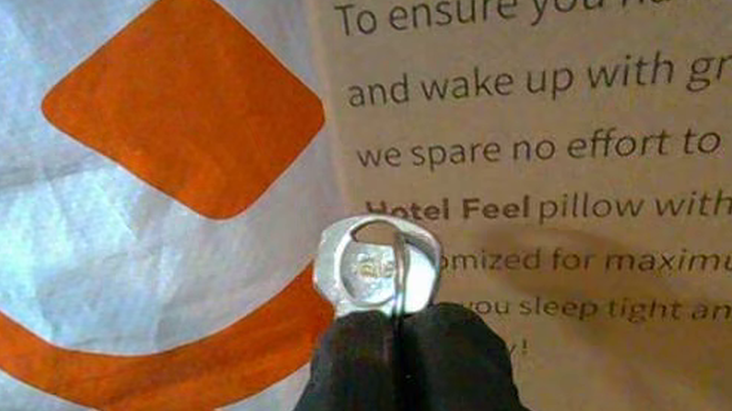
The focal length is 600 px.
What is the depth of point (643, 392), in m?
0.144
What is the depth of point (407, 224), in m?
0.107
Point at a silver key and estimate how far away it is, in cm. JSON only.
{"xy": [392, 278], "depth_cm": 10.4}
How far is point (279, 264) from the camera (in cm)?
19.3
